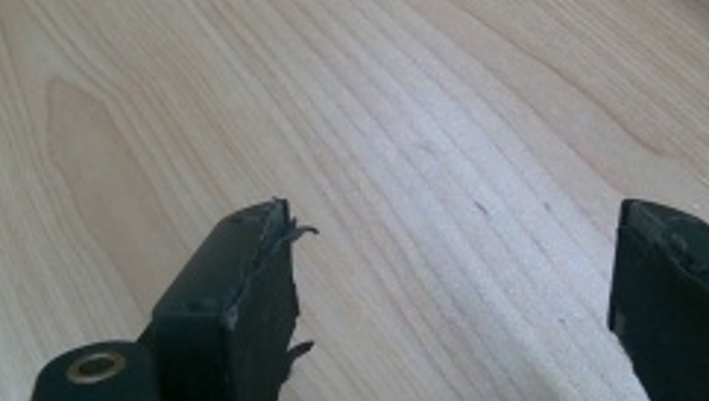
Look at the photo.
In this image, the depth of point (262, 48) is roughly 211 mm.
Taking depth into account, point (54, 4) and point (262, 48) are 87 mm apart.
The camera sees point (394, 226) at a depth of 173 mm.
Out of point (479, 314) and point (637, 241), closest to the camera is point (637, 241).
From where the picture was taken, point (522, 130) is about 178 mm away.
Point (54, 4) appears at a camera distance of 241 mm.
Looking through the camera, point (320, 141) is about 190 mm away.
